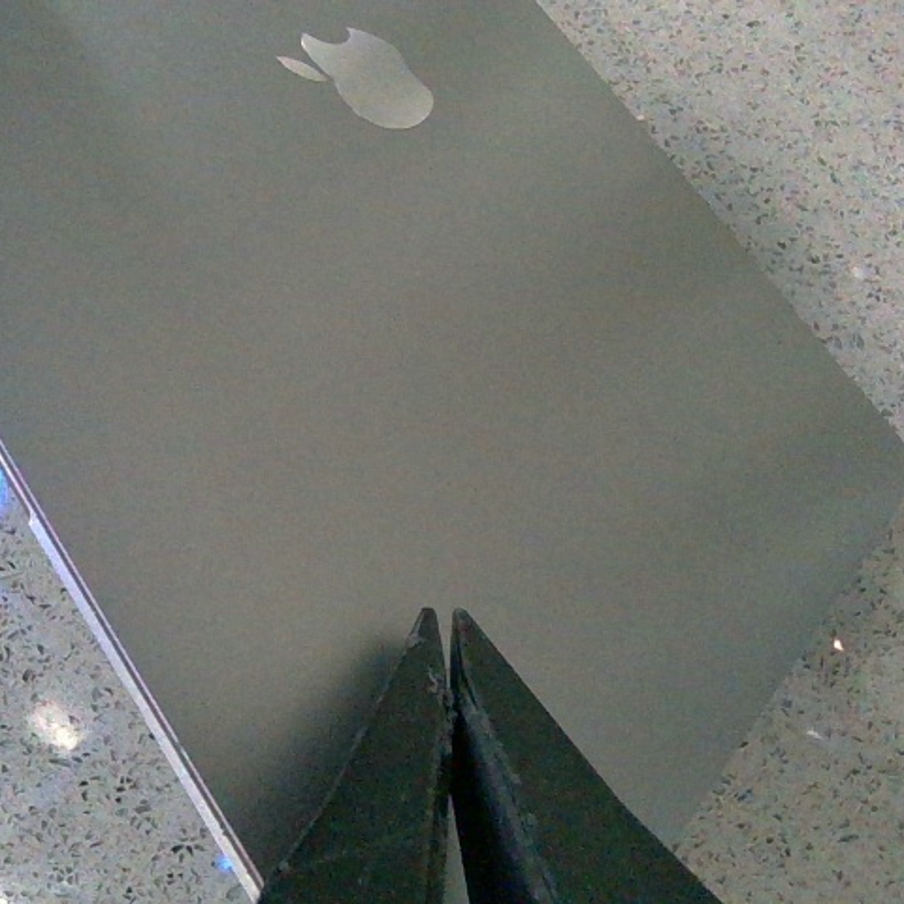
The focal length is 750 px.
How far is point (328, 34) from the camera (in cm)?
15.1
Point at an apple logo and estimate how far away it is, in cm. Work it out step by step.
Position in the image: (371, 76)
Opposite edges: (306, 34), (427, 115)
Apparent size = sqrt((427 - 306)^2 + (115 - 34)^2) = 146 px
Physical size: about 2.9 cm
Depth = focal length * physical size / apparent size = 750 * 2.9 / 146 = 14.9 cm
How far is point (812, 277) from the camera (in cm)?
23.7
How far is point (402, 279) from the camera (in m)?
0.133
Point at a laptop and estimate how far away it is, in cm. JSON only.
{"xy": [338, 321], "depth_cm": 12.3}
